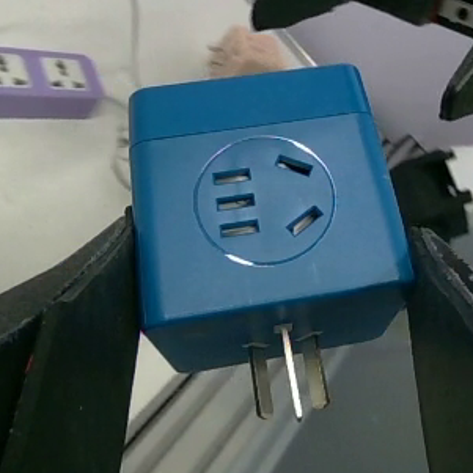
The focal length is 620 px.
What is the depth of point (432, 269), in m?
0.120
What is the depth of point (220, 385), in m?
0.473
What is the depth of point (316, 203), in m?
0.136
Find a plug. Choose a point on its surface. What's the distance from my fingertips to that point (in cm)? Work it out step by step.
Where the fingertips would meet: pixel (284, 237), depth ~ 14.9 cm
Plug: pixel (274, 250), depth ~ 13.0 cm
Ahead = object depth - fingertip depth = 13.0 - 14.9 = -1.9 cm
Right of the fingertips ~ -0.1 cm
Down from the fingertips ~ 0.1 cm
Straight-line distance = sqrt(ahead**2 + right**2 + down**2) = sqrt((-1.9)**2 + (-0.1)**2 + 0.1**2) = 1.9 cm
